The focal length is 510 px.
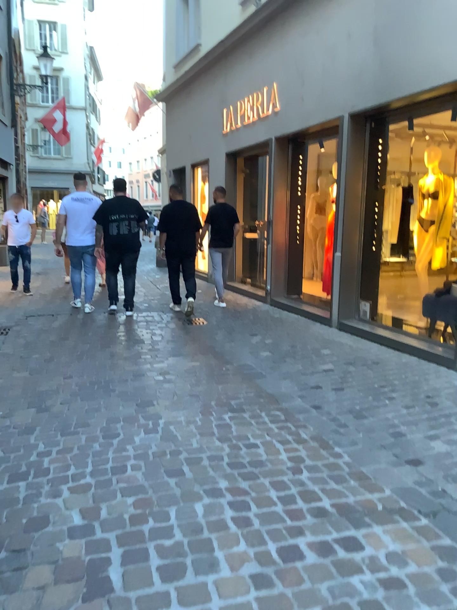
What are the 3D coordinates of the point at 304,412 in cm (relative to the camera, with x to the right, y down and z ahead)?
(52, 76, 340)

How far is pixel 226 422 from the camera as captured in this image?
10.5ft

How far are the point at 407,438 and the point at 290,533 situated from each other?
1.25 meters

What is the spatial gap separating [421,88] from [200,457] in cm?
364

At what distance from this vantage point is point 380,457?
2773mm

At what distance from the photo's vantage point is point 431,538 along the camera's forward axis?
2062 millimetres

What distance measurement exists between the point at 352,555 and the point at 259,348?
3.02 m

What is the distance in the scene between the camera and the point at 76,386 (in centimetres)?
381

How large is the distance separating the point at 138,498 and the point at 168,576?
53cm

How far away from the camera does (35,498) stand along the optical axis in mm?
2281

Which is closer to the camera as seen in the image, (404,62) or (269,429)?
(269,429)

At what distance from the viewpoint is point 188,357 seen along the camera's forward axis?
4.59m

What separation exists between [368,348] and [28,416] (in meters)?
2.96

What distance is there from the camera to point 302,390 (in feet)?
12.6

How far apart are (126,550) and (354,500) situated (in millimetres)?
1053

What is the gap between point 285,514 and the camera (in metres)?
2.18

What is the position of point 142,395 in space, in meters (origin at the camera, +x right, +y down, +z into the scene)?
(-0.61, 0.69, 3.62)

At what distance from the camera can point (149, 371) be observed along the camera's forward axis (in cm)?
417

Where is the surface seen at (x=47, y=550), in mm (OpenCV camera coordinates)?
(-677, 948, 1907)
